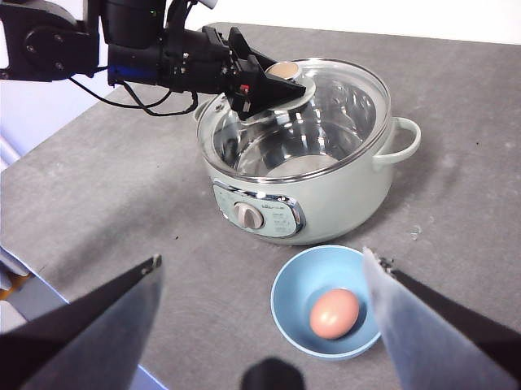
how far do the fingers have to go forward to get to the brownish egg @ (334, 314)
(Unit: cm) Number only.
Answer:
18.7
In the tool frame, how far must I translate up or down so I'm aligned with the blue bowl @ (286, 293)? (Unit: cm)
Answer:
17.3 down
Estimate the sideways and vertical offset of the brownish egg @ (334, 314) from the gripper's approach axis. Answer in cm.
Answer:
6.8 to the right, 17.6 down
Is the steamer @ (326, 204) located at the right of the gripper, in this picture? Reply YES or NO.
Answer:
YES
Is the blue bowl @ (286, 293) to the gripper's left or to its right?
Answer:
right
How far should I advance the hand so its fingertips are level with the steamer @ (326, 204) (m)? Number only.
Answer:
0.252
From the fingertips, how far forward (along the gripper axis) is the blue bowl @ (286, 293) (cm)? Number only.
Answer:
21.7
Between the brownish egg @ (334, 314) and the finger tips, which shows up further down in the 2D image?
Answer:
the brownish egg @ (334, 314)
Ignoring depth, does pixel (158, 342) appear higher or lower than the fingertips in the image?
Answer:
lower
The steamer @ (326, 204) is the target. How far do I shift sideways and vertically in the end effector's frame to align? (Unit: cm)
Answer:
6.5 to the right, 8.3 down
